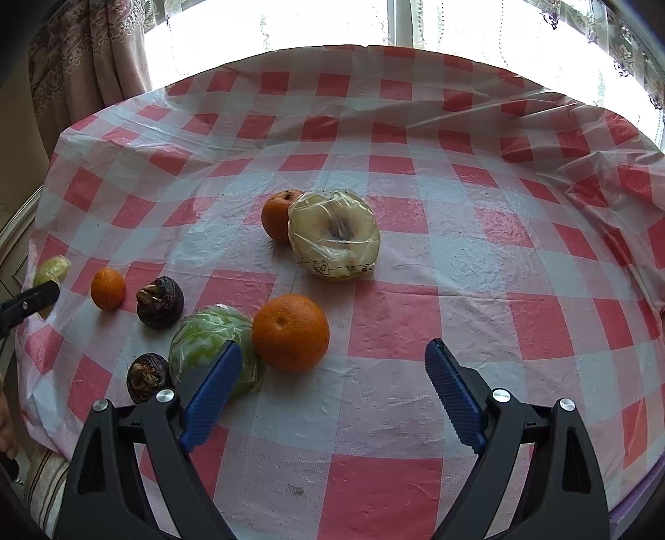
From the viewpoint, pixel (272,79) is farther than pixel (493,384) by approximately 25 centimeters.
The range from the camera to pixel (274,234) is 19 centimeters.
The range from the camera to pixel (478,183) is 27 centimeters.
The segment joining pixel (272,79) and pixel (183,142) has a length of 20 centimeters.
